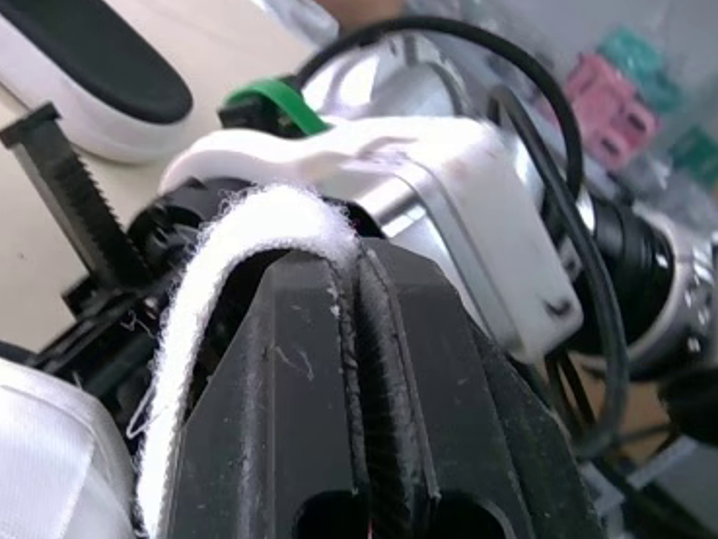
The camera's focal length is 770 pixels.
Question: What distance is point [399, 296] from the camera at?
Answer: ~7.9 cm

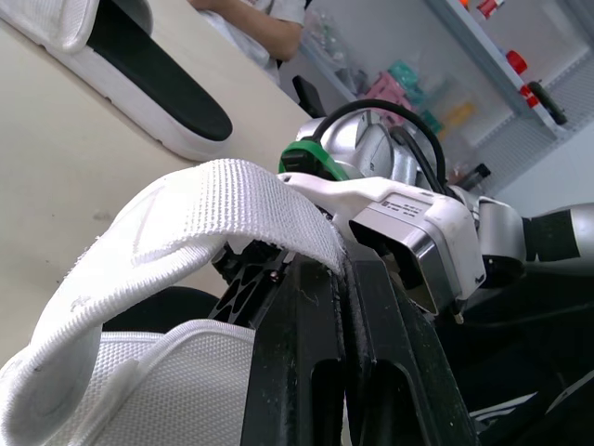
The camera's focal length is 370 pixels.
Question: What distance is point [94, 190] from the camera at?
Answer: ~20.6 cm

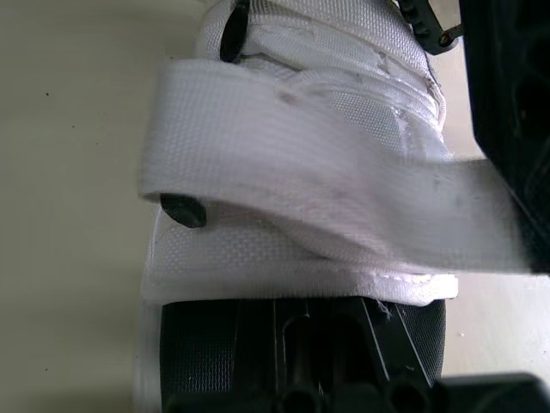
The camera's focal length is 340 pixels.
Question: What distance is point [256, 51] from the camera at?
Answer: ~7.6 cm

